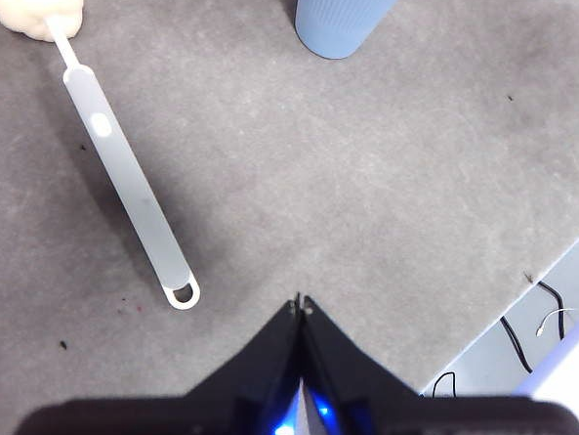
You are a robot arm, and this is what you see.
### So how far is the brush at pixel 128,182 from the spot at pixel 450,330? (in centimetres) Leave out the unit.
23.6

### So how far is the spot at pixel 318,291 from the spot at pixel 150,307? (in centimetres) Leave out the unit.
10.5

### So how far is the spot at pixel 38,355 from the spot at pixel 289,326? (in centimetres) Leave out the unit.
19.9

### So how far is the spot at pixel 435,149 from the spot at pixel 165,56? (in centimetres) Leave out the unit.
21.7

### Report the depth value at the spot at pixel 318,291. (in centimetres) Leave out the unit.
29.3

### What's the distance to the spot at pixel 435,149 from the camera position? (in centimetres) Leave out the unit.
35.3

